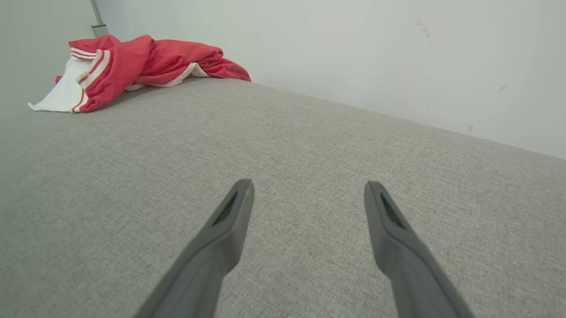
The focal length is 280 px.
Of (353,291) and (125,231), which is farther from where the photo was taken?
(125,231)

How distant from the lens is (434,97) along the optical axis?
0.55m

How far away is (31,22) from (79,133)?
3.017 ft

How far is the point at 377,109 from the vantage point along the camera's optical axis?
64.4 centimetres

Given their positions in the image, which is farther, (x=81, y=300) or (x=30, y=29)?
(x=30, y=29)

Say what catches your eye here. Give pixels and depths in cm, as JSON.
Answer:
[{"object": "garment", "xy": [129, 68], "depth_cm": 39.8}]

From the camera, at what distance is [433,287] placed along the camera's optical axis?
6.2 centimetres

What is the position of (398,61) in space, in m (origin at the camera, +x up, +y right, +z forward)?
(0.205, 0.239, 0.558)

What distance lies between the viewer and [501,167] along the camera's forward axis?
0.24 metres

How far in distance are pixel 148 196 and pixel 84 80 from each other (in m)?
0.25

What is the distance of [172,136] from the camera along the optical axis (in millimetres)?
299

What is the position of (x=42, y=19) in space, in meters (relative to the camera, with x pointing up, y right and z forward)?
(0.452, -0.777, 0.927)

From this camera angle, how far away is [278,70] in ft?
2.52

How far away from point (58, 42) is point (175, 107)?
0.94m

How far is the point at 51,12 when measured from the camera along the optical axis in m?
0.94

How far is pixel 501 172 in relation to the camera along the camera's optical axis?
0.23 m

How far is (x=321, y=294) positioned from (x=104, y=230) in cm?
15.4

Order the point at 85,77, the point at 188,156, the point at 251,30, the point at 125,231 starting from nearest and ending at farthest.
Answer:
the point at 125,231, the point at 188,156, the point at 85,77, the point at 251,30
